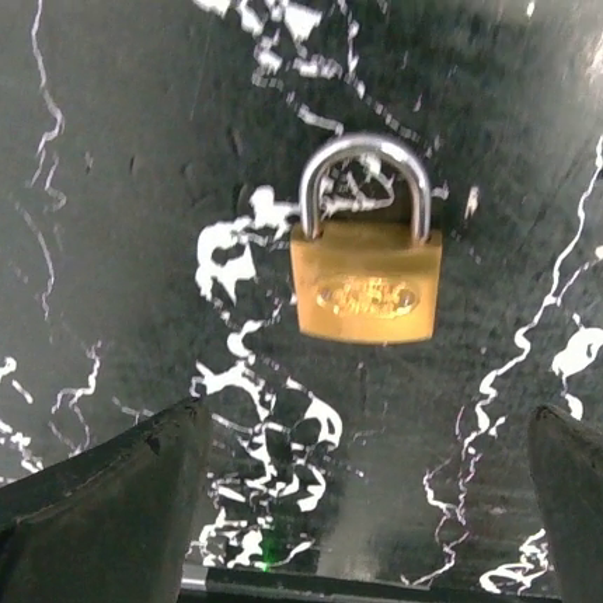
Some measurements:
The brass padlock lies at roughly 0.146 metres from the camera.
